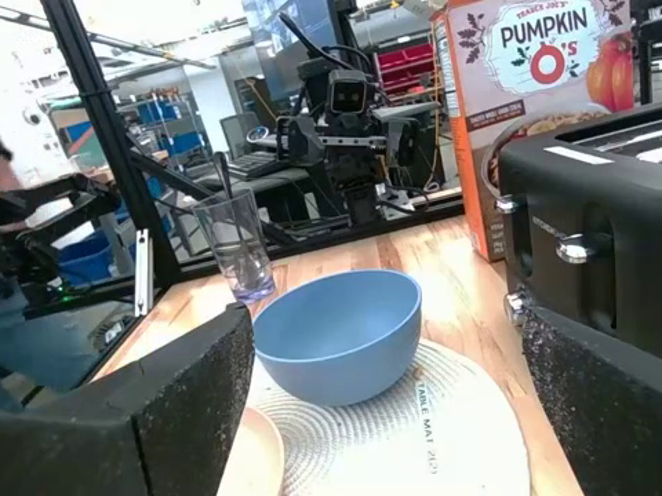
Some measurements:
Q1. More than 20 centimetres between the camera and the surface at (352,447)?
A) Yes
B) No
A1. A

